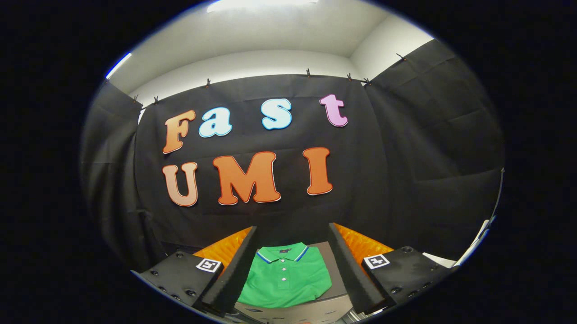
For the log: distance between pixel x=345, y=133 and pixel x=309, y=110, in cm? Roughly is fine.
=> Around 31 centimeters, point to point.
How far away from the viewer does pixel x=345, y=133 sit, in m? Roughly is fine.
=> Depth: 0.96 meters.
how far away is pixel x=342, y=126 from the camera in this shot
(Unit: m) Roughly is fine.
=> Around 0.97 meters.
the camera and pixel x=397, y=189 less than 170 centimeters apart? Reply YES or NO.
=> YES
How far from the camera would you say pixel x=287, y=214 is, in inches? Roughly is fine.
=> Roughly 33 inches from the viewpoint.
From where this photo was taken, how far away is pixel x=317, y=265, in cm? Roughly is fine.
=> Close to 32 centimeters.
